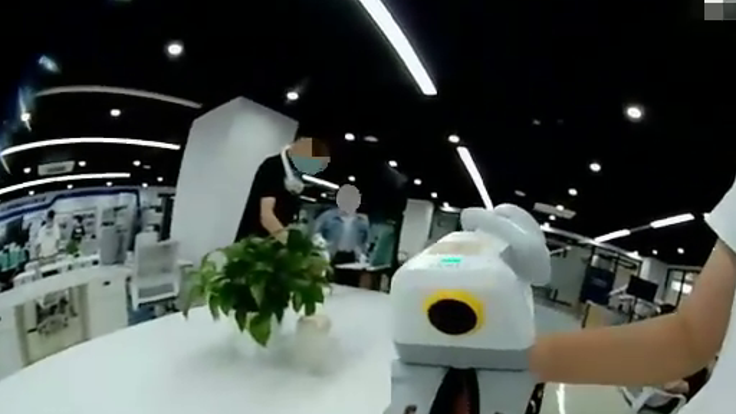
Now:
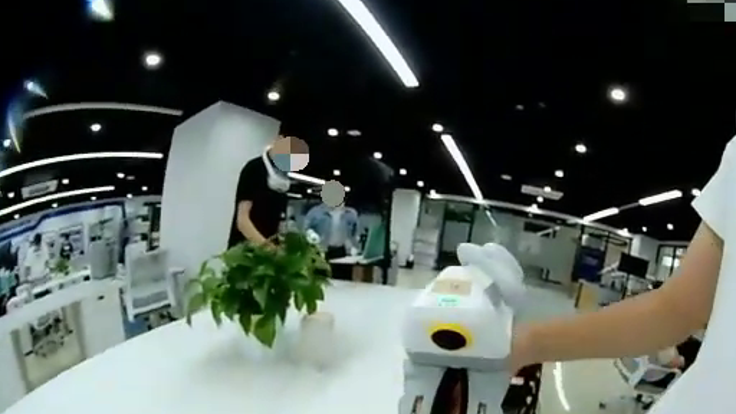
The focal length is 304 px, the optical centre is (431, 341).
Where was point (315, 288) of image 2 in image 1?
[315, 290]
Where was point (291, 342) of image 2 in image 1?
[286, 344]
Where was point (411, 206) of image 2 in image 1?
[424, 217]
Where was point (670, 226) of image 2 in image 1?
[681, 250]
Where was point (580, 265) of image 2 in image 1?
[588, 286]
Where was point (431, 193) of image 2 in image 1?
[445, 205]
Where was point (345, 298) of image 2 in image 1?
[347, 303]
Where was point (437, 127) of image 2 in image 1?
[454, 138]
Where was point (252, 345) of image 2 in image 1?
[246, 343]
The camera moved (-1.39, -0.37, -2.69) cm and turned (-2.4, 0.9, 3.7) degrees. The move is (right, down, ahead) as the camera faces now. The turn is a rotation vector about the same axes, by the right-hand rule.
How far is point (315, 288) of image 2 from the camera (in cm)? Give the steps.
In image 1: (315, 290)
Lens distortion: too large to triangulate
Depth by eye ≈ 68.3 cm
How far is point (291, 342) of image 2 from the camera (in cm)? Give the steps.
In image 1: (286, 344)
Lens distortion: too large to triangulate
Depth by eye ≈ 84.3 cm
